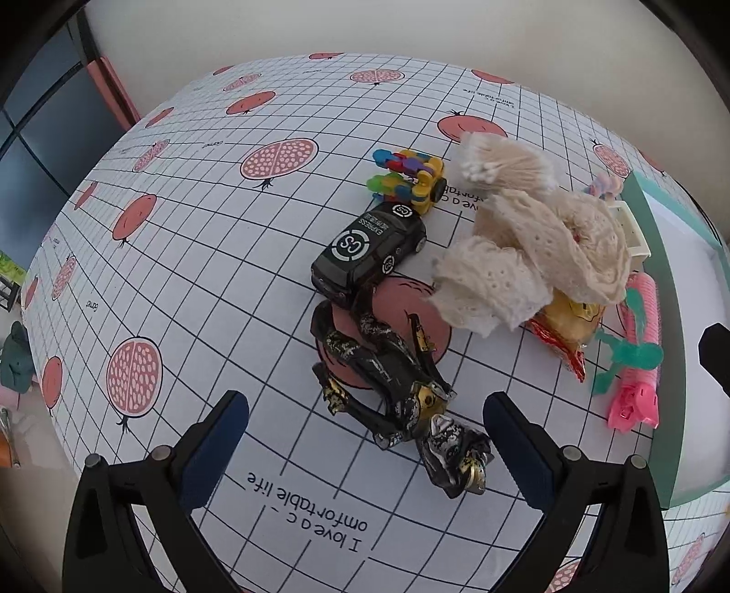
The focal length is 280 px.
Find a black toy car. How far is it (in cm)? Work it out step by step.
Position in the image: (370, 249)
Edge pixels: (347, 226), (386, 274)
Size in the image = √((386 - 347)² + (274 - 226)²) = 62 px
Actual size ≈ 3.2 cm
Depth = focal length · actual size / size in the image = 280 · 3.2 / 62 = 14.5 cm
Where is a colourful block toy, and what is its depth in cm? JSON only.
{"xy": [414, 165], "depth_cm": 14.3}
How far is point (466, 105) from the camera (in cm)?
23.5
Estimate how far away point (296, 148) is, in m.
0.217
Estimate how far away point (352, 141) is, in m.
0.213
